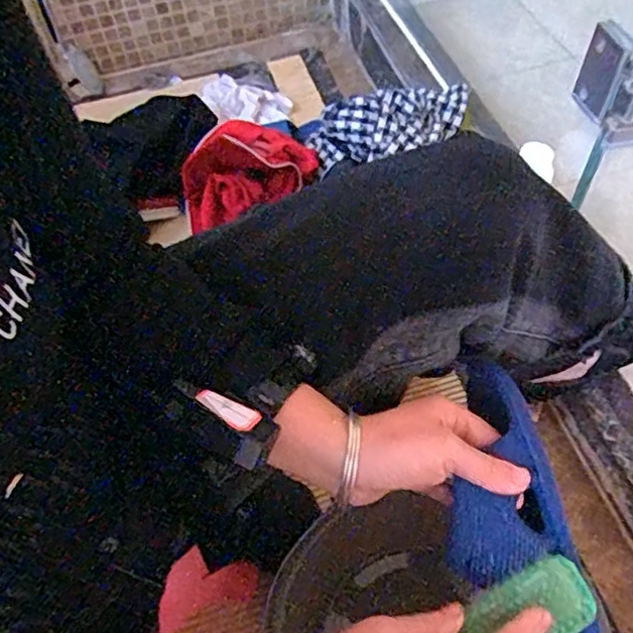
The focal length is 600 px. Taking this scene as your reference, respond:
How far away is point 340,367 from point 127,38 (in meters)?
1.081

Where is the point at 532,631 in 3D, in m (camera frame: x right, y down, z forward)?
(0.120, 0.174, 0.334)

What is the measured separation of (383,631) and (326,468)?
9.6cm

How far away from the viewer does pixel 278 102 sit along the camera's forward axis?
45.27 inches

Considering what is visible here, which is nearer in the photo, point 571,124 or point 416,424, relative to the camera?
point 416,424

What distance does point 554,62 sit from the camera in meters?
1.244

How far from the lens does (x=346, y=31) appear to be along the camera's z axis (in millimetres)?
1302

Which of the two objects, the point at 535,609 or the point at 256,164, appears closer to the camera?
the point at 535,609

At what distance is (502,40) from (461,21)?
0.325ft

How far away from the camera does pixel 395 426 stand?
1.223 feet

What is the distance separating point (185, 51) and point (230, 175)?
593mm

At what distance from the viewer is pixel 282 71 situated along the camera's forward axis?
126.8 cm

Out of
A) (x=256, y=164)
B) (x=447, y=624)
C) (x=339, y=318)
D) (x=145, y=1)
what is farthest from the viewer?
(x=145, y=1)

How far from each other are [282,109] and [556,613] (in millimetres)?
996

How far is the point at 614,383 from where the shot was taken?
2.540 ft

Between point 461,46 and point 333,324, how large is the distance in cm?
105.8

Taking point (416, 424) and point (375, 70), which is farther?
point (375, 70)

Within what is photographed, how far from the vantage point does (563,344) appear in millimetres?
559

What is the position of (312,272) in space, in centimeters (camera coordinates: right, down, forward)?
(-0.3, -3.1, 43.1)

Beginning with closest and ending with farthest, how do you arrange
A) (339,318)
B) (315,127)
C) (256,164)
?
(339,318)
(256,164)
(315,127)

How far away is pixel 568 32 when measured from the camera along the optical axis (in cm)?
126.3

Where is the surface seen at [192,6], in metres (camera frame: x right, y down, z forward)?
(-0.255, -0.635, 1.238)

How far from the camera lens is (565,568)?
36.1 centimetres
